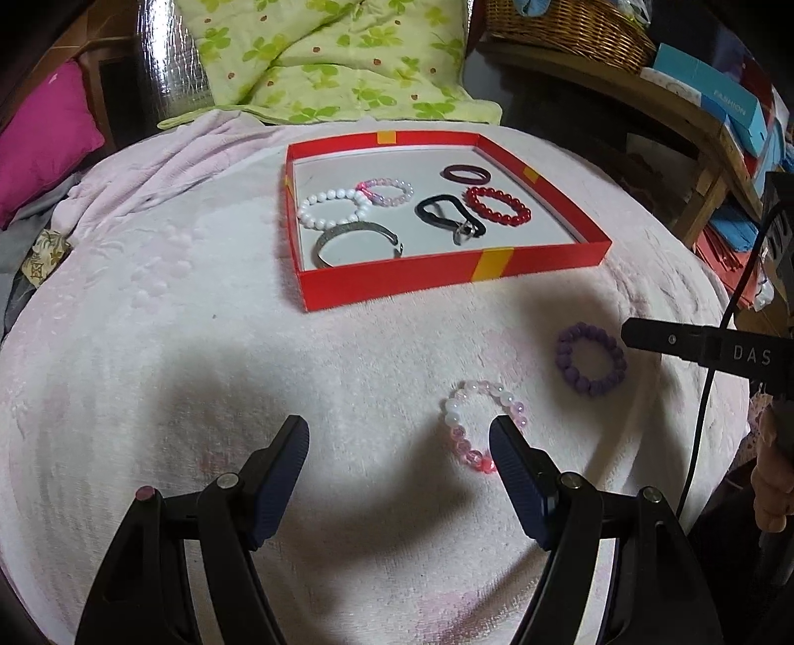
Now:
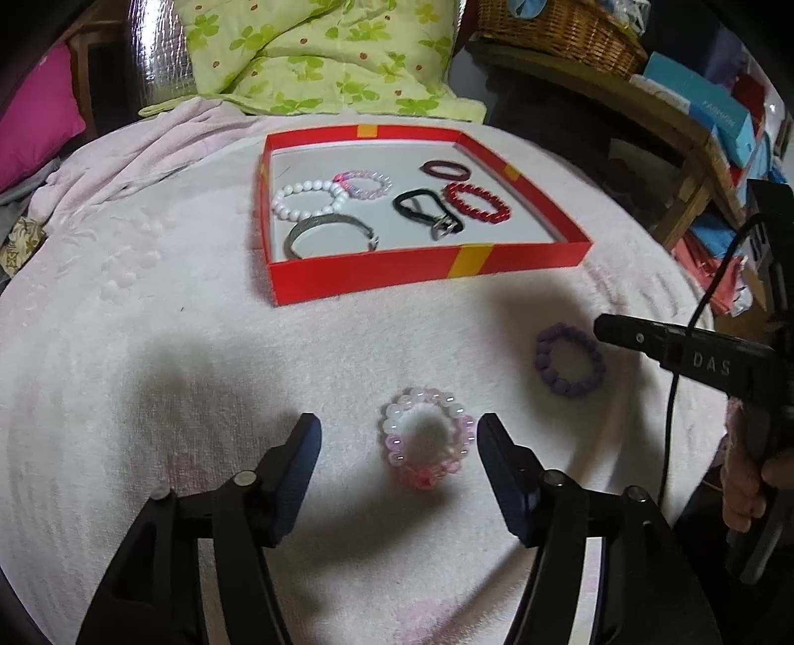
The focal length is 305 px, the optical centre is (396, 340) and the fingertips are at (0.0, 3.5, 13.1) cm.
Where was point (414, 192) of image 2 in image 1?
[435, 198]
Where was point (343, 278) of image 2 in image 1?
[370, 284]
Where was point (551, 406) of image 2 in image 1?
[572, 404]
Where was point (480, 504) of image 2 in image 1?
[502, 500]
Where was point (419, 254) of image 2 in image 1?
[442, 259]
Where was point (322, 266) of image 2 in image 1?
[349, 273]
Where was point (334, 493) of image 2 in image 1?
[364, 489]
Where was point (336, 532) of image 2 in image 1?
[364, 527]
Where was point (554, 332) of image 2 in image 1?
[575, 332]
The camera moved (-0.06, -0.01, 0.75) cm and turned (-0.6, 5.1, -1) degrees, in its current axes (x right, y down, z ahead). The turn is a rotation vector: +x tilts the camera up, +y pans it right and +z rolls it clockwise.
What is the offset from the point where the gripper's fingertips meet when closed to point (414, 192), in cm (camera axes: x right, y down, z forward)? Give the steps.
Same point in image 1: (435, 198)
Lens distortion: small
Without the rotation = (435, 198) rotated by (0.6, -5.1, 1) degrees = (410, 196)
Disparity in x = 410 - 414 = -4 px, too small to triangulate
Depth ~ 24.7 cm
Right of the camera ~ 1.5 cm
Down from the camera ~ -13.1 cm
From the fingertips = (right, down, depth) - fingertips = (1.5, -13.1, 24.7) - (0.0, 3.5, 13.1) = (1.5, -16.6, 11.6) cm
Between the fingers? no
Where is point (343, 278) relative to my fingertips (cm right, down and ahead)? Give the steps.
Same point in image 1: (370, 284)
Lens distortion: small
Without the rotation = (370, 284) rotated by (0.6, -5.1, 1) degrees = (343, 279)
Disparity in y = 279 - 278 = 1 px, too small to triangulate
Depth ~ 17.1 cm
Right of the camera ~ -3.1 cm
Down from the camera ~ -3.6 cm
From the fingertips = (right, down, depth) - fingertips = (-3.1, -3.6, 17.1) - (0.0, 3.5, 13.1) = (-3.1, -7.1, 4.0) cm
Between the fingers? no
